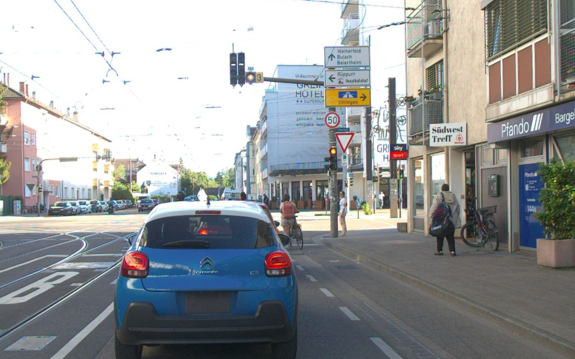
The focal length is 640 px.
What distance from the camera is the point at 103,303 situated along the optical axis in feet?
30.7

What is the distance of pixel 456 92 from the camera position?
1860 cm

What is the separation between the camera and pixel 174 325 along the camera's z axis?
5354 millimetres

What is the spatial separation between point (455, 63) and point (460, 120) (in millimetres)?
1657

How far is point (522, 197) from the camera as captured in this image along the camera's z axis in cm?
1477

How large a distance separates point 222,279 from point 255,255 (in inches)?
14.3

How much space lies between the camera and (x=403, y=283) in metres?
11.4

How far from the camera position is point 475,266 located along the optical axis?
40.6 feet

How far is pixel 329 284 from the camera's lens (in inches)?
462

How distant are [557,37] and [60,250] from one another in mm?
14240

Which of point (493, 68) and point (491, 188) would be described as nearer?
point (493, 68)

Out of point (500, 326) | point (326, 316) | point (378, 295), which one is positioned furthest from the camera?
point (378, 295)

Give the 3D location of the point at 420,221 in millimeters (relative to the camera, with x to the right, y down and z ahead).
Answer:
(4647, 1406, 22315)

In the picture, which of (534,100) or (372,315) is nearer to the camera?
(372,315)

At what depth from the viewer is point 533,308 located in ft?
26.1

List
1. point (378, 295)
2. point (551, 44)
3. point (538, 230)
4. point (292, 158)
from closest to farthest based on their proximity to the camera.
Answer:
point (378, 295) < point (551, 44) < point (538, 230) < point (292, 158)

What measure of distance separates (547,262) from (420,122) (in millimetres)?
8916

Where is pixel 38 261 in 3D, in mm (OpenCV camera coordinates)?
(-6067, 1908, 15359)

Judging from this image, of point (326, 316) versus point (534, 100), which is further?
point (534, 100)

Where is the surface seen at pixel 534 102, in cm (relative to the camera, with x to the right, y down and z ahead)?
(487, -145, 1268)

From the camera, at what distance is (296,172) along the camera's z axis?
68.6m

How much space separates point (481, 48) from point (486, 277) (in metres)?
7.97

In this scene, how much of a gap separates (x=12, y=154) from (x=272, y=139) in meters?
28.5
